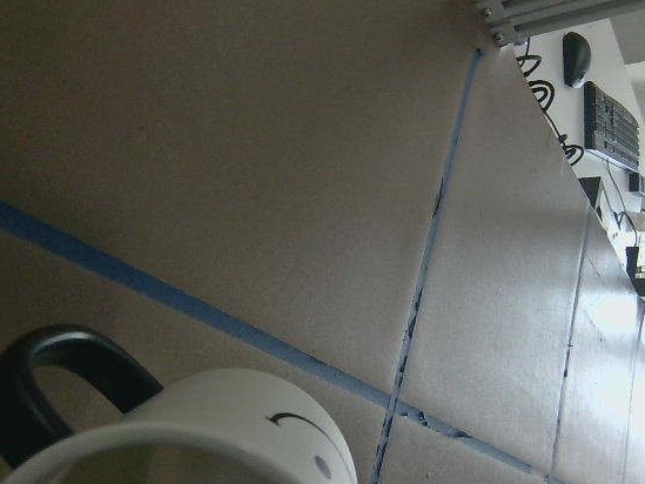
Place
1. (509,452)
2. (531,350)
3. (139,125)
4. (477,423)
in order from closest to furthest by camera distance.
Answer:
(139,125) < (477,423) < (509,452) < (531,350)

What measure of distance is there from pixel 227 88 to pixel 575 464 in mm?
613

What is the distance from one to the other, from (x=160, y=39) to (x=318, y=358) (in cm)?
19.6

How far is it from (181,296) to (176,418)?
0.162 metres

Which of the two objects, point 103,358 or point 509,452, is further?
point 509,452

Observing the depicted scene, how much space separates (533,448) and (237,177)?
17.06 inches

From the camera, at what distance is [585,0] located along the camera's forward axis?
1.561 feet

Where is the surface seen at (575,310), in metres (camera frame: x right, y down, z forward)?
(0.304, 0.083, 0.658)

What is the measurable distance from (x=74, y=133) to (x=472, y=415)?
36.6cm

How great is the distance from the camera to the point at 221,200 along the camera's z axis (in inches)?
11.21

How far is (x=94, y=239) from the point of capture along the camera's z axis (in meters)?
0.243

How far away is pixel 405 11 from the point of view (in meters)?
0.385

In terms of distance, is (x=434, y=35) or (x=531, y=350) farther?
(x=531, y=350)

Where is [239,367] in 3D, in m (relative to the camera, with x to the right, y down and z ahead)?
(-0.045, 0.067, 0.291)

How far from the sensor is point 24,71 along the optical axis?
0.225 meters

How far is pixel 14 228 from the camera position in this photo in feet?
0.730

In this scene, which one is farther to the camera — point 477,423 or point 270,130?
point 477,423

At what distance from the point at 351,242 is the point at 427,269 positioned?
8.3cm

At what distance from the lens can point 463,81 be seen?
43.9 centimetres

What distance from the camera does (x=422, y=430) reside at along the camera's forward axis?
1.300 ft

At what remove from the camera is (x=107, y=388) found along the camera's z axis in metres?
0.166

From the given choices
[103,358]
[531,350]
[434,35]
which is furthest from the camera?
[531,350]

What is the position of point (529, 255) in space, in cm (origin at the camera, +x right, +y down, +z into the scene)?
(20.4, 1.3, 54.2)
